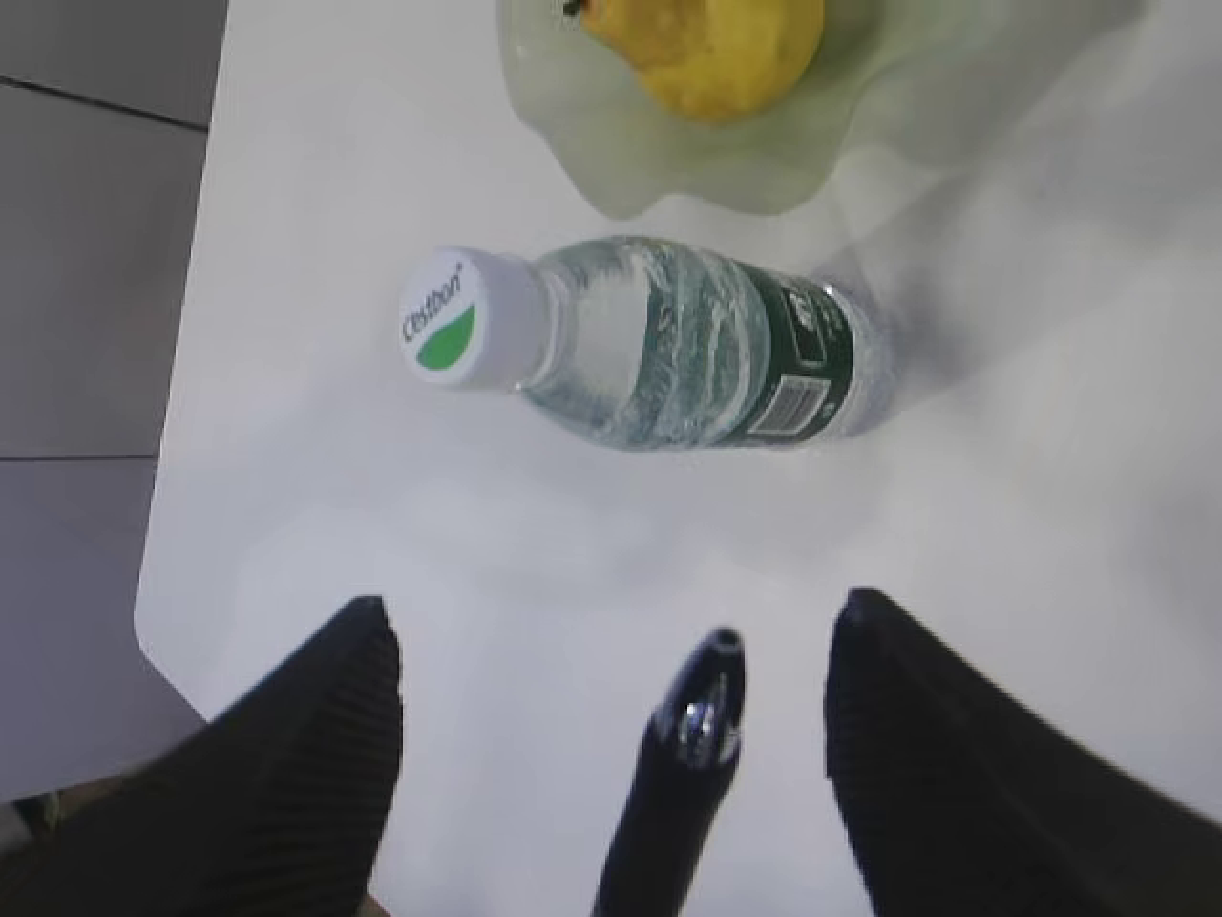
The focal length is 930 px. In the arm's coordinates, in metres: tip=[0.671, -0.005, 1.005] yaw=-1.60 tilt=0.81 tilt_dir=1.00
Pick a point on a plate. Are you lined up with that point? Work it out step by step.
Plate: at (631, 161)
Where the gripper would land, going straight down: (1075, 482)
Error right in the picture ≈ -0.140 m
Error up in the picture ≈ 0.112 m
Picture right, in the arm's axes = (cos(yaw), sin(yaw)) = (cos(-1.60), sin(-1.60)) = (-0.029, -1.000)
Picture up, in the arm's axes = (-sin(yaw), cos(yaw)) = (1.000, -0.029)
Move = error right * picture right + error up * picture up = -0.140 * (-0.029, -1.000) + 0.112 * (1.000, -0.029) = (0.116, 0.137) m
Target = tip + move = (0.671, -0.005) + (0.116, 0.137) = (0.787, 0.132) m
Length of the move = sqrt(0.116^2 + 0.137^2) = 0.180 m
Lined up (within 0.02 m)? 0.180 >= 0.02, so no
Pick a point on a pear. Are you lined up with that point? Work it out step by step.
Pear: at (711, 46)
Where the gripper would land, going straight down: (1075, 482)
Error right in the picture ≈ -0.100 m
Error up in the picture ≈ 0.141 m
Picture right, in the arm's axes = (cos(yaw), sin(yaw)) = (cos(-1.60), sin(-1.60)) = (-0.029, -1.000)
Picture up, in the arm's axes = (-sin(yaw), cos(yaw)) = (1.000, -0.029)
Move = error right * picture right + error up * picture up = -0.100 * (-0.029, -1.000) + 0.141 * (1.000, -0.029) = (0.144, 0.096) m
Target = tip + move = (0.671, -0.005) + (0.144, 0.096) = (0.815, 0.091) m
Length of the move = sqrt(0.144^2 + 0.096^2) = 0.173 m
Lined up (within 0.02 m)? 0.173 >= 0.02, so no
